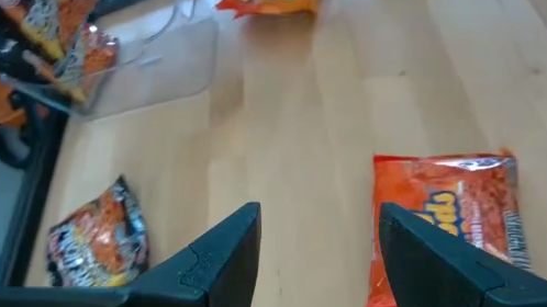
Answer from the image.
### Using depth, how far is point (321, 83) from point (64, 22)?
approximately 325mm

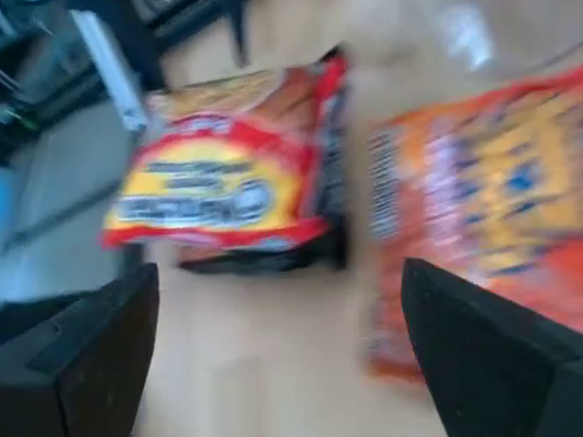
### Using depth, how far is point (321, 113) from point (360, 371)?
approximately 135mm

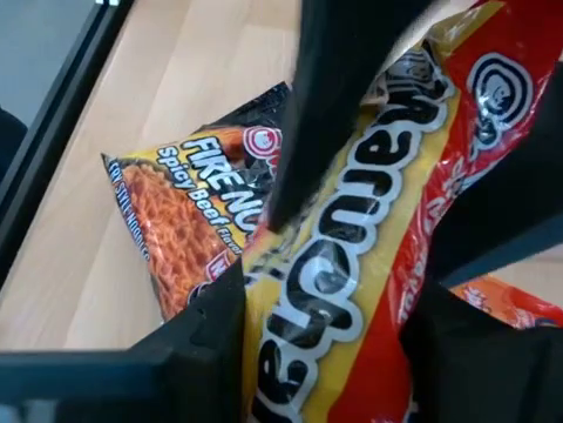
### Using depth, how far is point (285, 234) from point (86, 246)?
approximately 160mm

